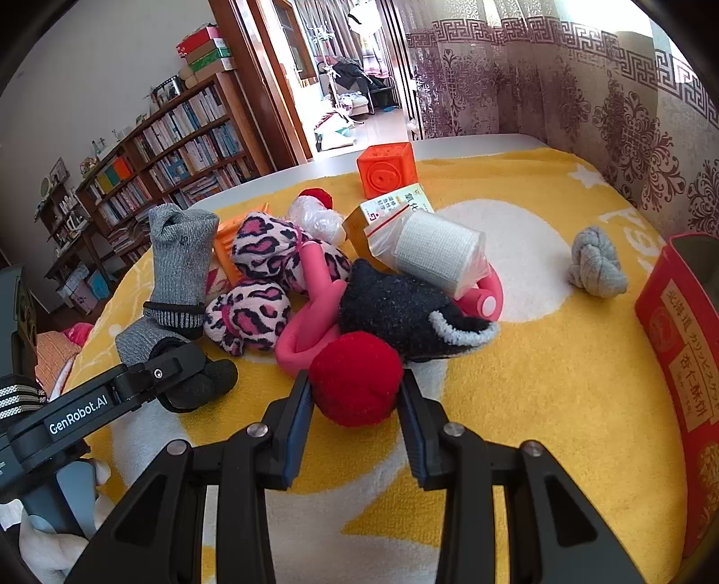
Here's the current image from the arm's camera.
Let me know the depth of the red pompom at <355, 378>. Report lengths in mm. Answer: Approximately 102mm.
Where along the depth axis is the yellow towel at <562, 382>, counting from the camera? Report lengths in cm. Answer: Roughly 11.5cm.
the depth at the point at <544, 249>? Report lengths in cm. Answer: 18.2cm, roughly.
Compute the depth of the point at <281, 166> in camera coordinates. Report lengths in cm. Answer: Depth: 153.6cm.
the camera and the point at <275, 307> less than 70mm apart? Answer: no
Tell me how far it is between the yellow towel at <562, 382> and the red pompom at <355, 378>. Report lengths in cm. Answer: Roughly 11.4cm in a straight line.
